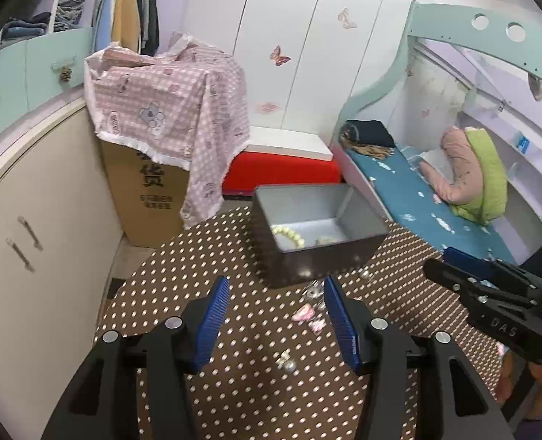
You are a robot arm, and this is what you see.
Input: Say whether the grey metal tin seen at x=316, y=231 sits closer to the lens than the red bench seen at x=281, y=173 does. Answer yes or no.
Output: yes
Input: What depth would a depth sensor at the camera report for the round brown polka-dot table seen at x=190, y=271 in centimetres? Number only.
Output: 23.4
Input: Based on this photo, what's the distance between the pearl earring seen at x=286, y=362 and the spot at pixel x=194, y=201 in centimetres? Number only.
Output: 59.5
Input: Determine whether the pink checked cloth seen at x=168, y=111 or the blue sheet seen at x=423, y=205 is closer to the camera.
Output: pink checked cloth
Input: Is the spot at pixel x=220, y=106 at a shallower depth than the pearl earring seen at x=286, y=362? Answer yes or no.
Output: no
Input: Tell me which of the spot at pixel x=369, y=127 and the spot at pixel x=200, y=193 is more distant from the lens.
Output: spot at pixel x=369, y=127
